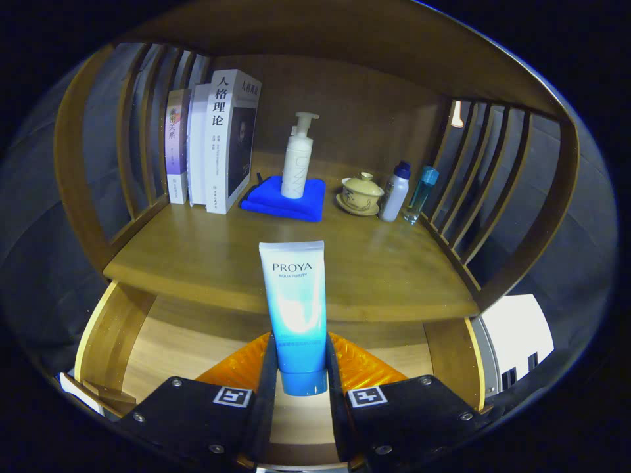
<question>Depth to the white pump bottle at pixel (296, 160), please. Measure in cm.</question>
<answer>34.3 centimeters.</answer>
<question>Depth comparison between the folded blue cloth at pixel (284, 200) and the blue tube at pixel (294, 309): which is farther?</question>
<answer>The folded blue cloth.</answer>
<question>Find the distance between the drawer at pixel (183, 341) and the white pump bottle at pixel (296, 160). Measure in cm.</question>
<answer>37.4 centimeters.</answer>
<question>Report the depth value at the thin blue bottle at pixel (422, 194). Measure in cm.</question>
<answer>39.9 centimeters.</answer>
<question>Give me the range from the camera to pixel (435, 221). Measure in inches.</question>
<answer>16.3 inches.</answer>
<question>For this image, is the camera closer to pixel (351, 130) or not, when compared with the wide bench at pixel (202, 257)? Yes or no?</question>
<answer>No.</answer>
